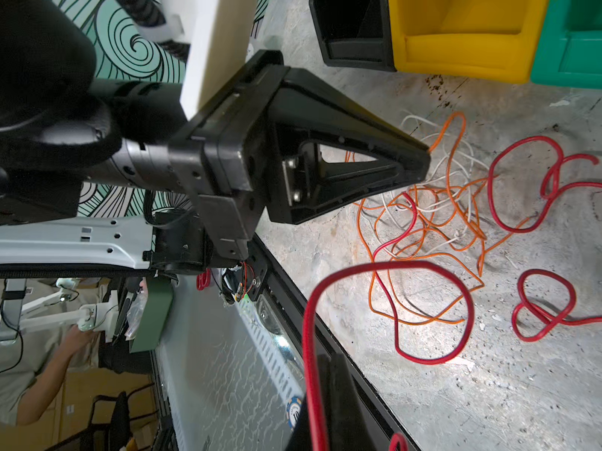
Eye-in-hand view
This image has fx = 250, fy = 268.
What's the distance from my viewpoint to the surface at 139,91 (mm)? Answer in JSON. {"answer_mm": 134}
Depth to the surface at 542,167, please. (Unit: mm) Answer in JSON. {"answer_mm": 171}
In this image, which is closer: the surface at 223,298 or the surface at 135,296? Answer in JSON. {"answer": "surface at 223,298"}
From where this photo was taken, how far away is the surface at 284,94 (mm)? Answer in JSON. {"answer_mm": 111}
Please report the distance between the lens and the surface at 468,404. (Unit: mm) Answer in JSON. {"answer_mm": 191}
Tell me how far into the scene the surface at 291,181 sits, measured from the camera. (Unit: mm) Answer in JSON. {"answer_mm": 129}
